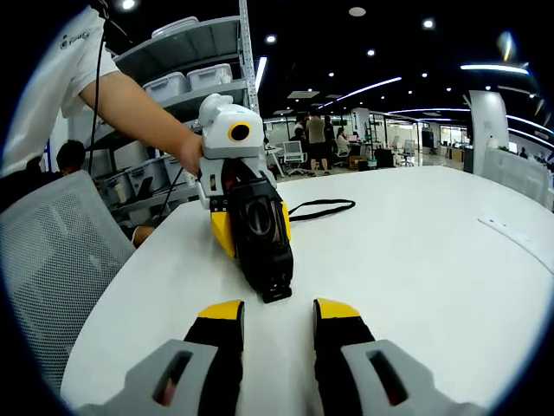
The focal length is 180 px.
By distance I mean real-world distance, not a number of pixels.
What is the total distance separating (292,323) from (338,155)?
4.645 meters

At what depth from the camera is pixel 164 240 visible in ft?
0.867

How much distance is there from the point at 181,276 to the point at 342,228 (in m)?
0.206

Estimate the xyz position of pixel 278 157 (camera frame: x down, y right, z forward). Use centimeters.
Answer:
(-134.0, -4.1, 420.4)

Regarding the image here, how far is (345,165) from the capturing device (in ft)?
14.230

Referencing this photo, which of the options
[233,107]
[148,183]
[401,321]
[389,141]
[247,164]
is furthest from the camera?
[389,141]

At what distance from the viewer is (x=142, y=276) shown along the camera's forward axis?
0.172m

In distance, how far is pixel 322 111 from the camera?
17.692ft

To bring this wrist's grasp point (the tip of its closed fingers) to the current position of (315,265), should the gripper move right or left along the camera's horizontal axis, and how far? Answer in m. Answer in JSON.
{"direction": "right", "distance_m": 0.030}

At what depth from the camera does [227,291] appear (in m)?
0.150

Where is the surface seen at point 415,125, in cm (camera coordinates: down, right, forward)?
(-309.1, 474.2, 451.5)

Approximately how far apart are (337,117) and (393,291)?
6.458 metres

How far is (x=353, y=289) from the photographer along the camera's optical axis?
0.432 ft

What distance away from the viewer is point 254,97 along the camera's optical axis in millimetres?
812

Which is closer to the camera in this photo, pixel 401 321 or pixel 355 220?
pixel 401 321

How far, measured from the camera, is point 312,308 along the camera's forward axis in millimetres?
122

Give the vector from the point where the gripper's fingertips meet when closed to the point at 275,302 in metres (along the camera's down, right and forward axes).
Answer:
(0.008, -0.007, 0.007)

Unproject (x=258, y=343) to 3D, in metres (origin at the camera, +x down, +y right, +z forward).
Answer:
(0.085, -0.014, 0.098)

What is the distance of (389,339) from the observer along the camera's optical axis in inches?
3.19

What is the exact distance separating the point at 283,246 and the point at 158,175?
1.347 metres

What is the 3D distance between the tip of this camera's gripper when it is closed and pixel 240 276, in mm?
61

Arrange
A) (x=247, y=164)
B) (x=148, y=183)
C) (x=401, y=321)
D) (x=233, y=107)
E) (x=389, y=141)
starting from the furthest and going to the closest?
(x=389, y=141)
(x=148, y=183)
(x=247, y=164)
(x=233, y=107)
(x=401, y=321)

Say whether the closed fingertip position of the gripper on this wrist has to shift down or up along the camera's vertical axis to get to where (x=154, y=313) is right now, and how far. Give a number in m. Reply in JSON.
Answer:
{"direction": "down", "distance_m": 0.029}

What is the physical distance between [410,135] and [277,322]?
22.353 feet

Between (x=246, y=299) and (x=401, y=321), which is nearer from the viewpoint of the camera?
(x=401, y=321)

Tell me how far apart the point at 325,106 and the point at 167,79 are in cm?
574.6

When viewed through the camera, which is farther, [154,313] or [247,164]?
[247,164]
